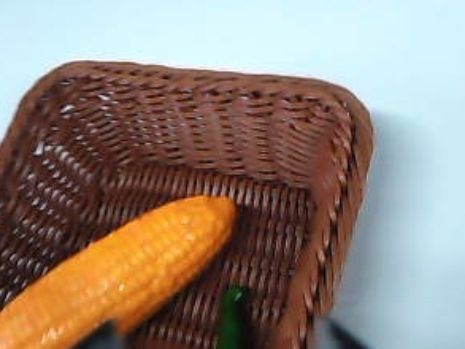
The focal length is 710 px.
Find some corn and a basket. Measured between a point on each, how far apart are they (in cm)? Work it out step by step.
Corn: at (115, 281), depth ~ 33.0 cm
Basket: at (176, 124), depth ~ 38.4 cm
Gap across the image ~ 8.2 cm
Depth gap = 38.4 - 33.0 = 5.4 cm
Distance = sqrt(gap across the image**2 + depth gap**2) = sqrt(8.2**2 + 5.4**2) = 9.8 cm
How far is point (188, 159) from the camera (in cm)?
39.7
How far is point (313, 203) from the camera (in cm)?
36.2
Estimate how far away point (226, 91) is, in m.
0.353
